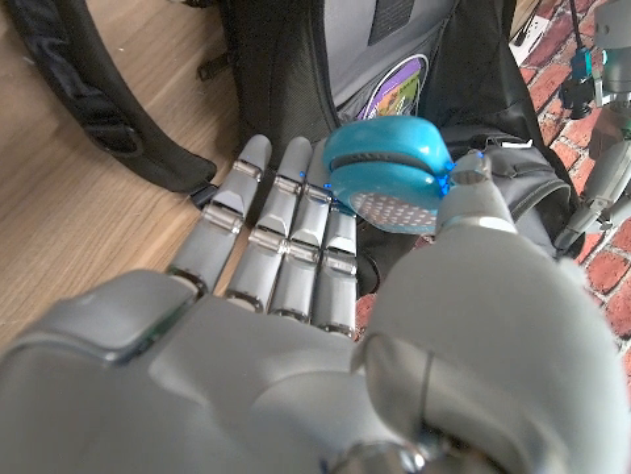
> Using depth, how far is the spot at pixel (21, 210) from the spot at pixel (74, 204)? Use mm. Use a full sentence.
The segment joining the spot at pixel (21, 210) and the spot at pixel (74, 204) has a length of 33mm.
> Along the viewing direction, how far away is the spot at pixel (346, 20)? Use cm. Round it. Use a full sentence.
The z-distance from the camera to the spot at pixel (346, 20) is 25cm.
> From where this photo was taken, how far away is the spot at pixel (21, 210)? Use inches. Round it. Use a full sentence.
From the lens, the spot at pixel (21, 210) is about 9in away.
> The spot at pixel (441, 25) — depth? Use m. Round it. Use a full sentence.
Along the camera's viewing axis, the spot at pixel (441, 25) is 0.41m out.
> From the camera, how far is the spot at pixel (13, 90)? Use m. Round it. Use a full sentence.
The spot at pixel (13, 90) appears at a camera distance of 0.19m.
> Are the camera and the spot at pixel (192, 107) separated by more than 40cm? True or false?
False.
